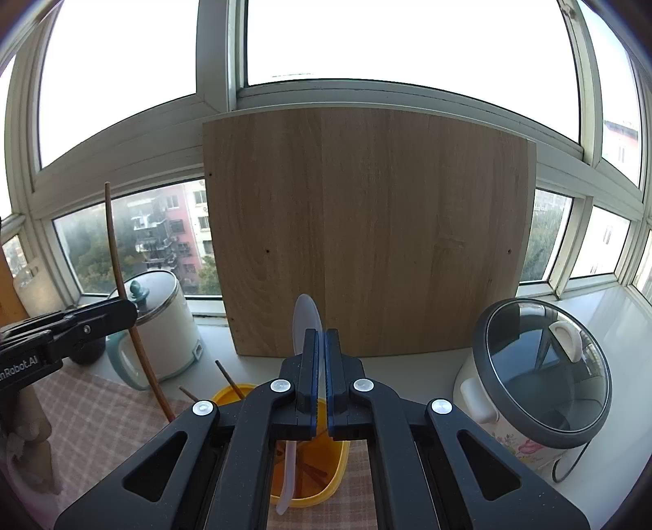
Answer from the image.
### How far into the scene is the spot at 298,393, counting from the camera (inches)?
about 3.0 in

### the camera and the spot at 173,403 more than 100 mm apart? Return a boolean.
true

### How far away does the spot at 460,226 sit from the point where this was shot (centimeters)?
about 34.3 cm

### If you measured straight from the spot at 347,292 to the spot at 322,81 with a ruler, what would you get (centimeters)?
about 35.2 cm

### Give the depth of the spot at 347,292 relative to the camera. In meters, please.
about 0.390 m

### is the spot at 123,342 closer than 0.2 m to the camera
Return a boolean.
false

